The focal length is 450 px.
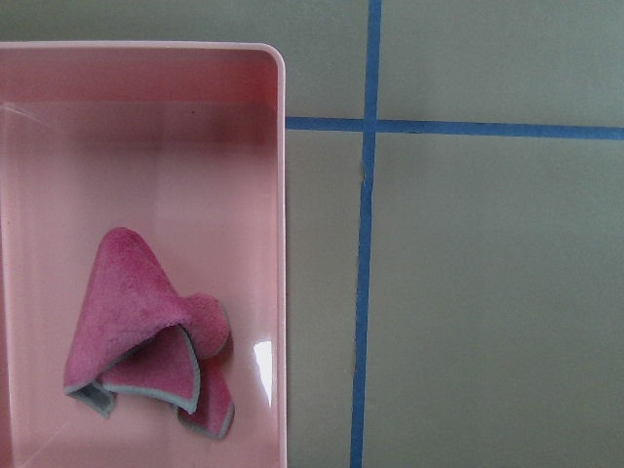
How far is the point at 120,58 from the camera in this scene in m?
0.274

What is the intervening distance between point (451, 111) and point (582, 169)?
118 millimetres

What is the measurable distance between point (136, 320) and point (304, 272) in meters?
0.134

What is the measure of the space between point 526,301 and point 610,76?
0.642ft

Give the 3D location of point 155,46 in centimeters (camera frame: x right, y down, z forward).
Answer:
(-9.0, -10.6, 25.7)

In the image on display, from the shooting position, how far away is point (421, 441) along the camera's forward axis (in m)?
0.380

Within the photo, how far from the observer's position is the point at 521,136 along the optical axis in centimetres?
36.6

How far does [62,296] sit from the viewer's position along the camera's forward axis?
0.366 metres

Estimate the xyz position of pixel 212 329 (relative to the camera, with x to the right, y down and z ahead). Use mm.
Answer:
(-72, 68, 319)

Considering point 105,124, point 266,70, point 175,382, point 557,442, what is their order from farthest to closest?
point 557,442, point 105,124, point 175,382, point 266,70

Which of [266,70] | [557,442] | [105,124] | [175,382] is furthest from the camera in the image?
[557,442]

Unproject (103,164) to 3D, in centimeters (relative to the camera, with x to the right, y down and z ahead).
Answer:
(-16.7, -5.4, 36.0)

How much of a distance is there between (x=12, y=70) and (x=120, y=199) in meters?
0.113

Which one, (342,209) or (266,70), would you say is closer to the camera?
(266,70)

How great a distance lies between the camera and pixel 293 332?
0.373 m

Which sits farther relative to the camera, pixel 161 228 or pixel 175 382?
pixel 161 228

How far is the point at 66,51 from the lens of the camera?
262 mm

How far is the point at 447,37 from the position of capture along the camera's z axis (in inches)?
14.20

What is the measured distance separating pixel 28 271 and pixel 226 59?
242 mm

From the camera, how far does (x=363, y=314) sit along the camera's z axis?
14.70 inches

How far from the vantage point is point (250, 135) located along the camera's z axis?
360 mm

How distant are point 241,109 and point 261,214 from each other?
0.085 m
